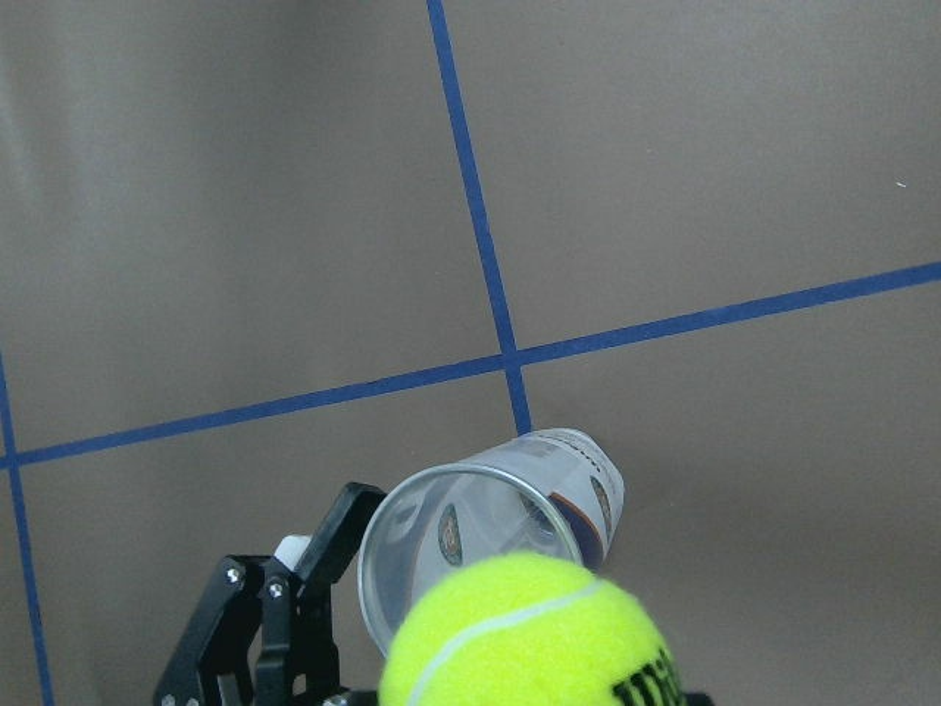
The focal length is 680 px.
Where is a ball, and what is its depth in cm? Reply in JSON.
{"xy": [530, 634], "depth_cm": 12.9}
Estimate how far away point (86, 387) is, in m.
0.504
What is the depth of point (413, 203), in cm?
44.4
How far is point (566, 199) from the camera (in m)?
0.419
